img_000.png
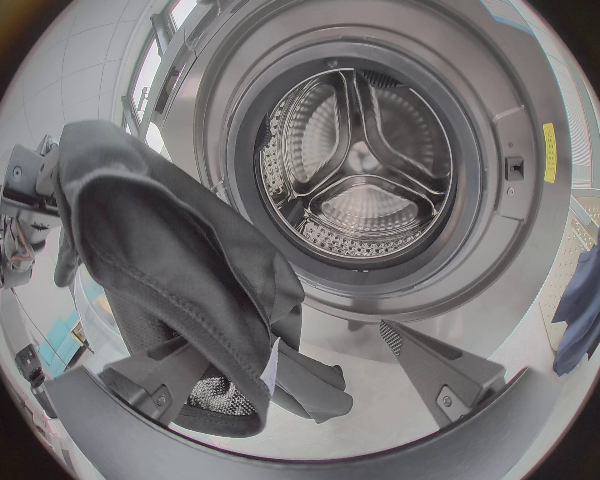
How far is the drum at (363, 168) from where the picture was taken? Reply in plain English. It's 40.0 cm away.
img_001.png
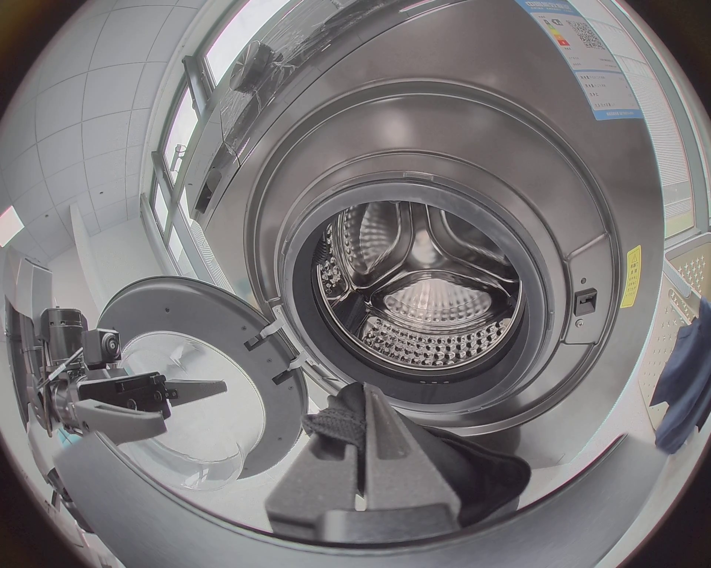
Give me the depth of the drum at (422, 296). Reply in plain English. About 51.3 cm.
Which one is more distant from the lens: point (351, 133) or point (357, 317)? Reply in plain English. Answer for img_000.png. Point (351, 133) is deeper.
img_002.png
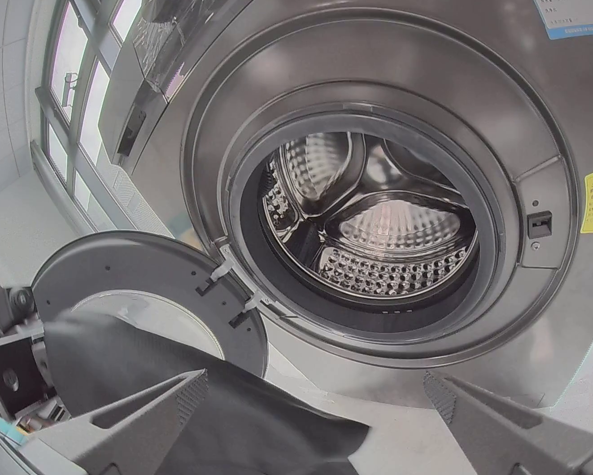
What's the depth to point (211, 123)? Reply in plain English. 23.3 cm, roughly.
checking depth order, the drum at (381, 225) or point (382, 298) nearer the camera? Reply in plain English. Point (382, 298), by the look of it.
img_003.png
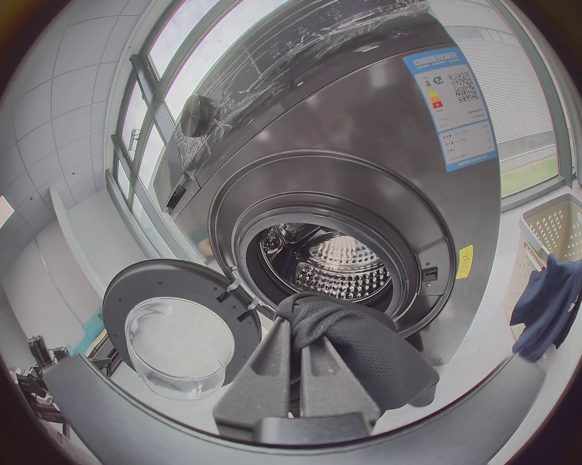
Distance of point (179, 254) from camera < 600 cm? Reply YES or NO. YES.
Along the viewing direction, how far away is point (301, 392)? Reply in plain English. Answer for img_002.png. The camera is 65.3 cm from point (301, 392).
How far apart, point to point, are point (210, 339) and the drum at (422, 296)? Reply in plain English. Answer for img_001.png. approx 49.2 cm
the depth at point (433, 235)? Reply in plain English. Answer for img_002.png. The depth is 49.7 cm.
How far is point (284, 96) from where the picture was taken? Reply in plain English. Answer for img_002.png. Point (284, 96) sits about 18.6 cm away.
